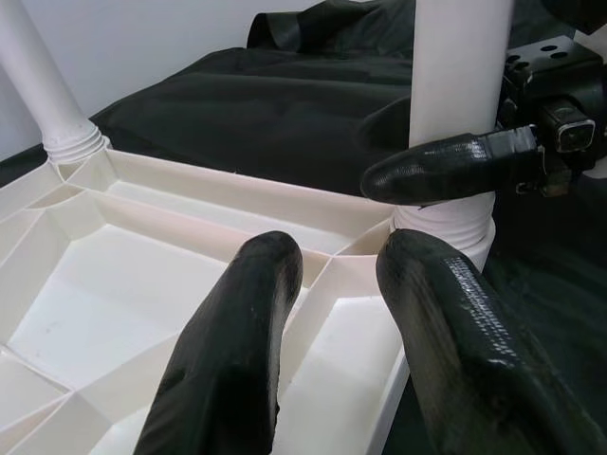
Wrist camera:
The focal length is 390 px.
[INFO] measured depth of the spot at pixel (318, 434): 15.7 cm
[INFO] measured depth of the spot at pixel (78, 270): 26.2 cm
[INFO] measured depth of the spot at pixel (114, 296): 23.9 cm
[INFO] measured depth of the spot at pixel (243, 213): 27.7 cm
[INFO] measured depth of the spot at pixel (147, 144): 40.9 cm
